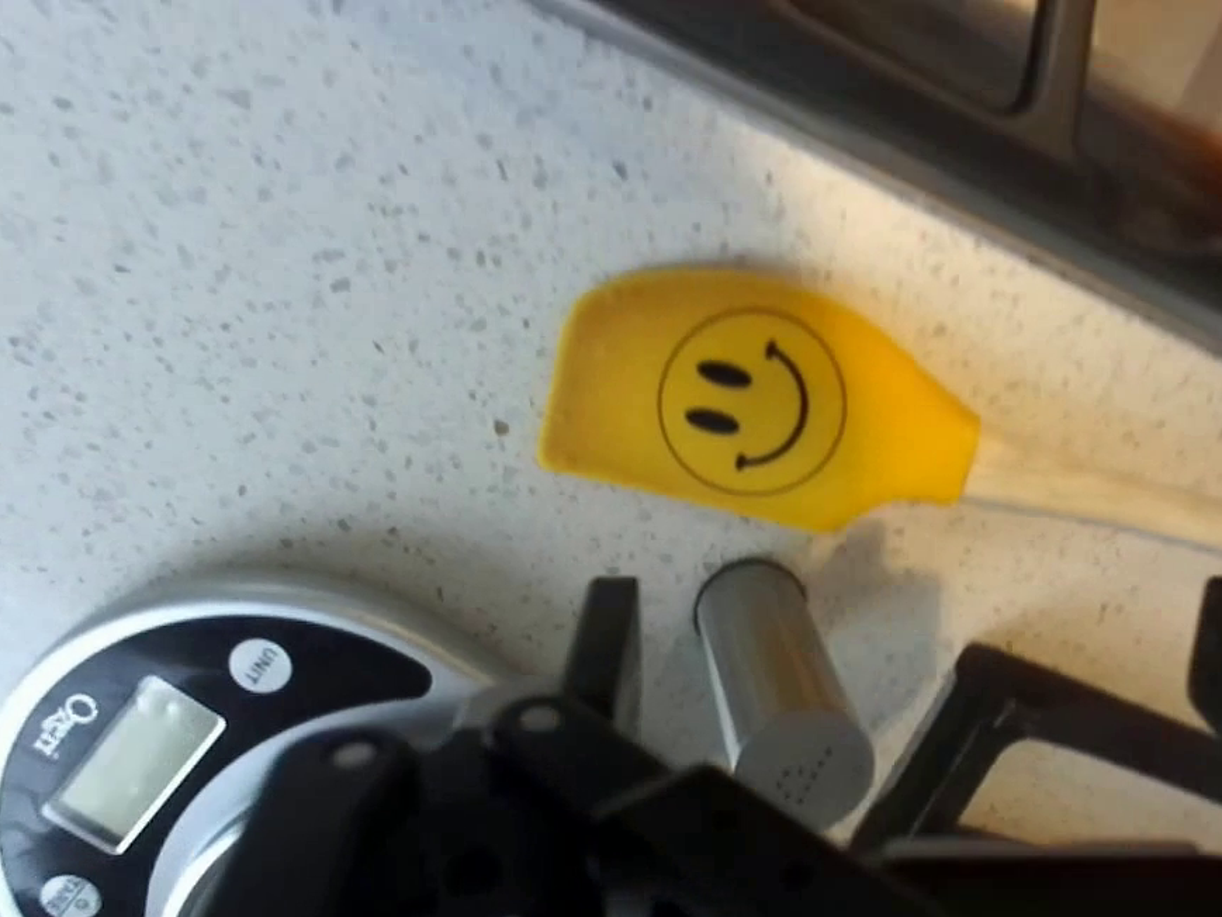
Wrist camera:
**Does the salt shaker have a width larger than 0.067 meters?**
Nope.

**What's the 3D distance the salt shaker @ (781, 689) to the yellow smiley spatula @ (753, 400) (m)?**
0.078 meters.

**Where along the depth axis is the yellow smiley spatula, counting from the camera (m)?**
0.269 meters.

